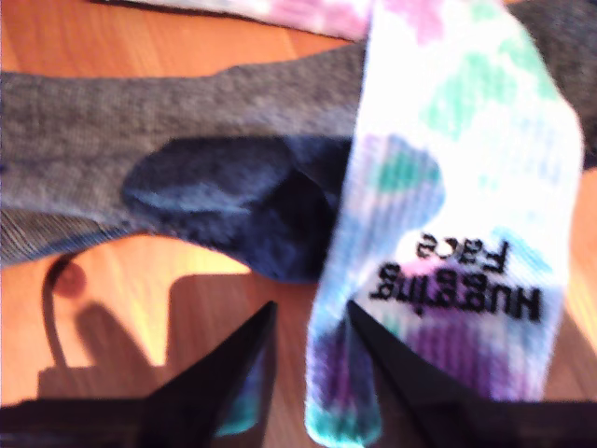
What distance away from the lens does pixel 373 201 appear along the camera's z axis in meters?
0.130

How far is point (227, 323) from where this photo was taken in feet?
0.476

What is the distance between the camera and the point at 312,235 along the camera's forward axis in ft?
0.441

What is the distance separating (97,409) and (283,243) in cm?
8.3

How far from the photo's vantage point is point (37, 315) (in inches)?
5.66

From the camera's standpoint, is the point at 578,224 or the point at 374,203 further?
the point at 578,224

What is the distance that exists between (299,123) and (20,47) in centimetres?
10.5

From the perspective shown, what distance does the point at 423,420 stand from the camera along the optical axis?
0.069m

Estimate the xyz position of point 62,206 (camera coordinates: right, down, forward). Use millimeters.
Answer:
(-77, -5, 136)

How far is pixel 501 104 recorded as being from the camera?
0.437ft

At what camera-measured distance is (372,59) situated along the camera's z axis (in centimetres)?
13.5

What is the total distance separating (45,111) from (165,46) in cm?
4.7

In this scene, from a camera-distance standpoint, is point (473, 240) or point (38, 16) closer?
point (473, 240)

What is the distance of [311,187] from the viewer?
0.136m

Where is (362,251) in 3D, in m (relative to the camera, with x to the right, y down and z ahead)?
(0.018, 0.008, 0.129)

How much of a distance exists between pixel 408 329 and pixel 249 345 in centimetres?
5.3

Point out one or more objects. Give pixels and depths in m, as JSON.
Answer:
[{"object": "printed cuff", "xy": [457, 168], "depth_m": 0.133}, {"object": "grey sock", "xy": [141, 140], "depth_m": 0.145}]
